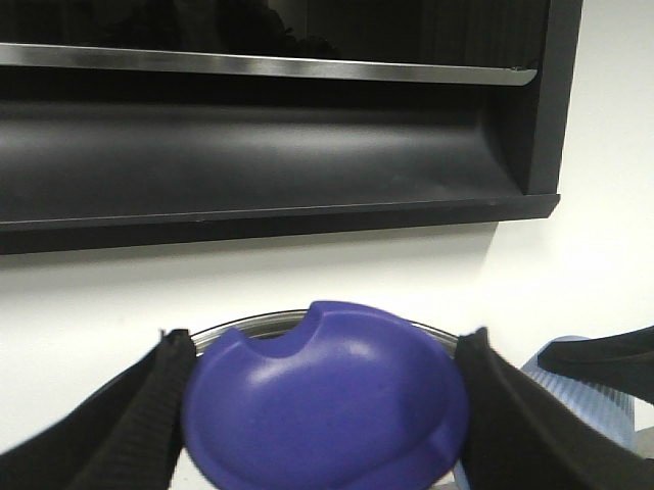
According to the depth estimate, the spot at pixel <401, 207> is 417 millimeters from the camera.
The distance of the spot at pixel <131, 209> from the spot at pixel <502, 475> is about 322 millimeters.
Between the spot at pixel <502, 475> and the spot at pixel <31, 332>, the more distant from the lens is the spot at pixel <31, 332>.
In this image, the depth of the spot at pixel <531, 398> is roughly 79 millimeters.
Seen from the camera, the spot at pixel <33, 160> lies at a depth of 346 millimeters.
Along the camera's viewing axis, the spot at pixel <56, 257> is 398 millimeters out.
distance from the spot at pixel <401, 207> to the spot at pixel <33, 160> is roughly 272 millimeters
